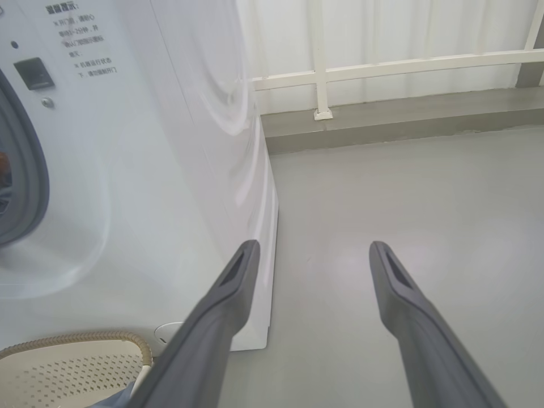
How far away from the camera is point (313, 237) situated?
2.273 feet

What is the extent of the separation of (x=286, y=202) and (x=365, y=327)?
444 millimetres

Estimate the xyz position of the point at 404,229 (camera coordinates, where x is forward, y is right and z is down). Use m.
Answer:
(0.655, 0.327, 0.063)

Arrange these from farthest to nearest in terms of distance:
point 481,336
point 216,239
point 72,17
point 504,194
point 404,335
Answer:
point 504,194 → point 481,336 → point 216,239 → point 72,17 → point 404,335

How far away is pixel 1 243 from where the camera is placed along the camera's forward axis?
36.1 cm

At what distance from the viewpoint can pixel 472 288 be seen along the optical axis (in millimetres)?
491

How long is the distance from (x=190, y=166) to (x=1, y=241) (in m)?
0.275

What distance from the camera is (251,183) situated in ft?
1.650

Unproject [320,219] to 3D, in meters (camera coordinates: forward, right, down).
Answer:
(0.744, 0.130, 0.042)

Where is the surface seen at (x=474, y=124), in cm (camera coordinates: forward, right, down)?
(96.5, 74.6, -29.9)

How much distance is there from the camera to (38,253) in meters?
0.367

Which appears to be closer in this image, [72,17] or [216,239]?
[72,17]

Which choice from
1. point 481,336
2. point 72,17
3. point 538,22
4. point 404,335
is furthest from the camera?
point 538,22

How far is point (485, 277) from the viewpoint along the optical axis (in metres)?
0.501

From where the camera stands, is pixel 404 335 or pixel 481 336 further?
pixel 481 336

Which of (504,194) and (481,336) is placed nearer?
(481,336)

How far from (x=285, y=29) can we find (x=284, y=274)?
2.788 ft

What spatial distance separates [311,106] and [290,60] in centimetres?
19.6

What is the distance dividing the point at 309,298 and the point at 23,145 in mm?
475

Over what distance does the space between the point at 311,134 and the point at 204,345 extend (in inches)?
40.72

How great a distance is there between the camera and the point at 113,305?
0.389 metres

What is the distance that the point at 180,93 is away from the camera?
0.881 feet

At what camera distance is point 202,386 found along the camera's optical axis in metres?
0.057
